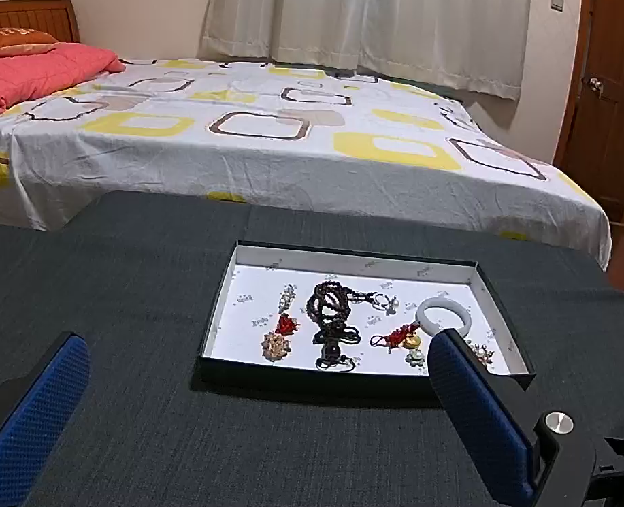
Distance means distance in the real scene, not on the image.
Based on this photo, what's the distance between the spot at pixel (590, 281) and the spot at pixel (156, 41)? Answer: 218.0 cm.
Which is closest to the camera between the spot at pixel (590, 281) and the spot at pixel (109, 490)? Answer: The spot at pixel (109, 490).
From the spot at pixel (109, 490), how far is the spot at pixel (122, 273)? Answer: 28.8 cm.
